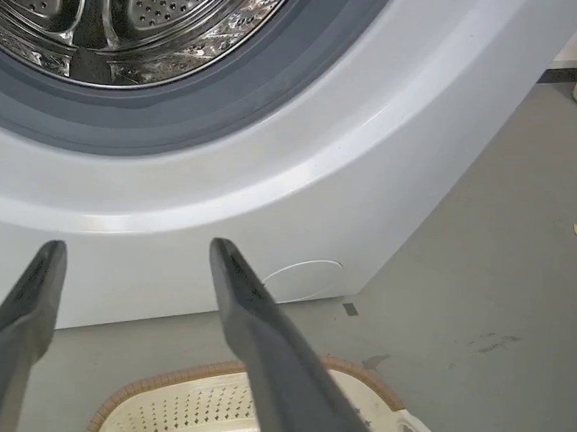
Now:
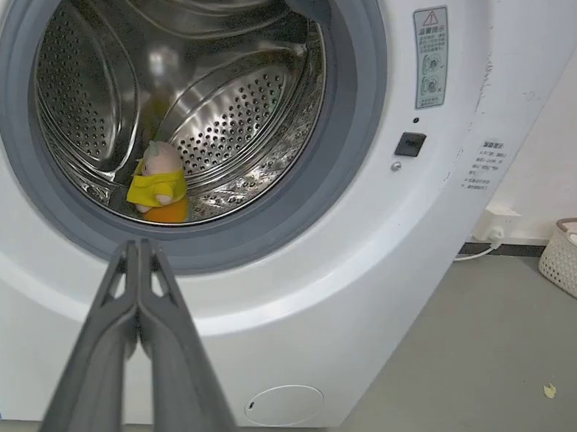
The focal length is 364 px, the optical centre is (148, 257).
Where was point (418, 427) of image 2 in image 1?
[440, 286]
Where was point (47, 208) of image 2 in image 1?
out of view
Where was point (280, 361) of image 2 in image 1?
[294, 241]
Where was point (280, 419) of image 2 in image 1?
[293, 299]
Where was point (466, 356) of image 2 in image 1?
[495, 203]
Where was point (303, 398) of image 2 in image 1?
[320, 275]
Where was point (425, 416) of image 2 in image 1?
[448, 273]
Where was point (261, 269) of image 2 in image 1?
[268, 129]
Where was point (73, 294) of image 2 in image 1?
[26, 197]
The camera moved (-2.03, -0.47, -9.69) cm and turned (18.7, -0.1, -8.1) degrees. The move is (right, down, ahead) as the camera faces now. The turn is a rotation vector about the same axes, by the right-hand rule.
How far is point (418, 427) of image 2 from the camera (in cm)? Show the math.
Same point in image 1: (440, 286)
Lens distortion: too large to triangulate
Depth by eye ~ 60.6 cm
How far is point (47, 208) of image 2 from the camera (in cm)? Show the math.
Same point in image 1: out of view, so can't triangulate
Depth by eye ~ 38.0 cm
